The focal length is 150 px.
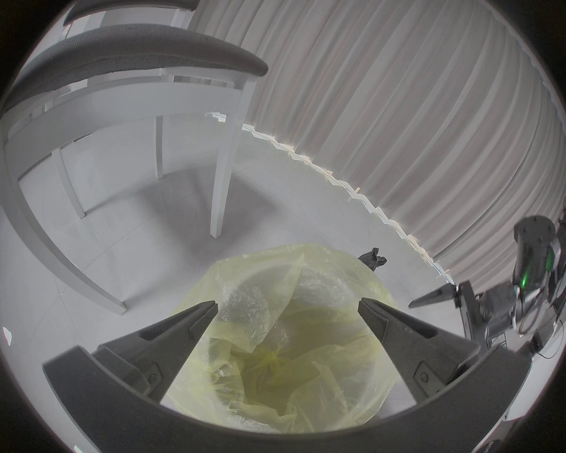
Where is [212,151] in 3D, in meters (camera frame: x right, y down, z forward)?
(-0.405, -0.436, 0.772)

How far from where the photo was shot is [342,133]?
37.62 inches

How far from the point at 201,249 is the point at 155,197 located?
0.919 ft

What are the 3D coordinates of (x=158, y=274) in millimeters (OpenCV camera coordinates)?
(-319, 119, 311)

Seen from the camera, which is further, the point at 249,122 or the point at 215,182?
the point at 249,122

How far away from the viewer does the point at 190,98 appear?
0.14 m

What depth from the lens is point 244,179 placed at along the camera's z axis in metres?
0.71

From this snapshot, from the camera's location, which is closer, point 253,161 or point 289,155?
point 253,161

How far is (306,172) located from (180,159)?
804 mm

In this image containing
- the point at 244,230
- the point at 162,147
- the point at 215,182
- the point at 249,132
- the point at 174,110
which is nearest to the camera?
the point at 174,110

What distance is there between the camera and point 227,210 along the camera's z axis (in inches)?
21.55

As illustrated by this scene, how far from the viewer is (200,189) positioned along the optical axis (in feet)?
1.81

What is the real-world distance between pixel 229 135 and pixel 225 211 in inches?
13.11

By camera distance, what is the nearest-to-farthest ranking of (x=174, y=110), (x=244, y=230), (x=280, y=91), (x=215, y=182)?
(x=174, y=110) < (x=215, y=182) < (x=244, y=230) < (x=280, y=91)

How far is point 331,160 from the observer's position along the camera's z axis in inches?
43.68

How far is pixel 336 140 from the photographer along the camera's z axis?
3.283 ft

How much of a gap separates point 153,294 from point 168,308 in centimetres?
5.2

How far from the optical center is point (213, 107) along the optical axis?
0.17 meters

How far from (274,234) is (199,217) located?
10.67 inches

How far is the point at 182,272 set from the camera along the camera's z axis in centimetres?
34.4

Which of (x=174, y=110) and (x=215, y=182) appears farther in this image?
(x=215, y=182)

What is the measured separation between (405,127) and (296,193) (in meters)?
0.91

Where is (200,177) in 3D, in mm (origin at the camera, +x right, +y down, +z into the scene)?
(-359, -214, 595)
